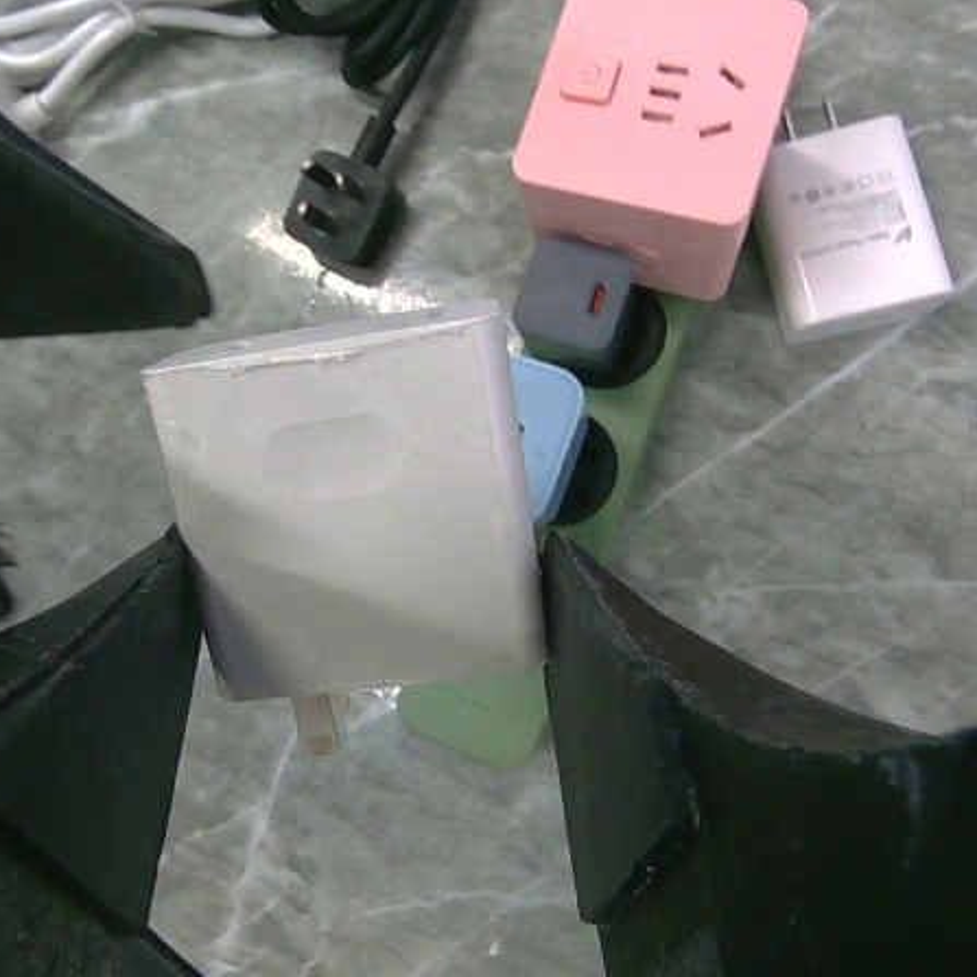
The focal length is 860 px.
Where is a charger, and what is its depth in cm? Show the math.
Pixel: (849, 234)
Edges: (823, 131), (872, 324)
Size in the image = √((872 - 823)² + (324 - 131)²) = 199 px
True size ≈ 6.2 cm
Depth = focal length × true size / size in the image = 860 × 6.2 / 199 = 26.8 cm
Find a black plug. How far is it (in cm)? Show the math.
Pixel: (348, 206)
Edges: (326, 265), (362, 162)
Size in the image = √((362 - 326)² + (265 - 162)²) = 109 px
True size ≈ 3.8 cm
Depth = focal length × true size / size in the image = 860 × 3.8 / 109 = 30.0 cm
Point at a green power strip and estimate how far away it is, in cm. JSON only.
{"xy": [488, 720], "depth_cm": 26.1}
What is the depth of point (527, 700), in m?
0.26
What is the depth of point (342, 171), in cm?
30.6
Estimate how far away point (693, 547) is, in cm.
27.9
